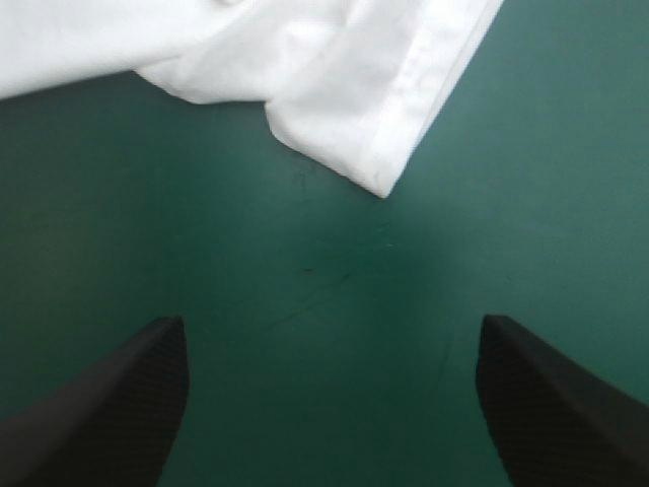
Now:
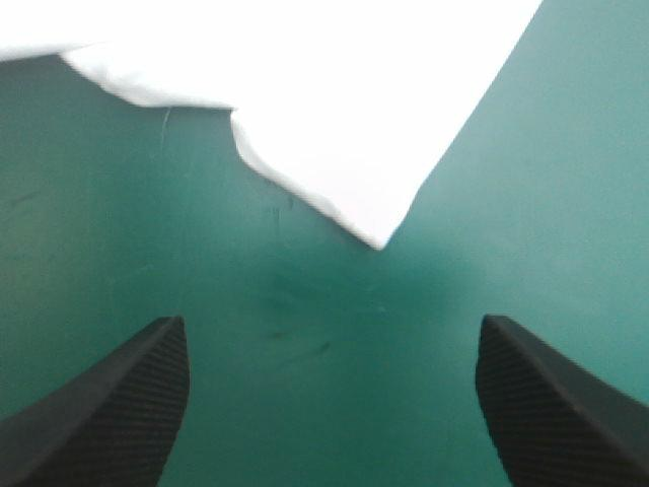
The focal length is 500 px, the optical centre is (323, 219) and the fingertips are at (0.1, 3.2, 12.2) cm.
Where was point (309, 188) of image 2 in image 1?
[327, 154]
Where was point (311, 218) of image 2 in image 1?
[330, 178]
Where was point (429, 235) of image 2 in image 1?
[424, 188]
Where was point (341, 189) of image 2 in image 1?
[351, 153]
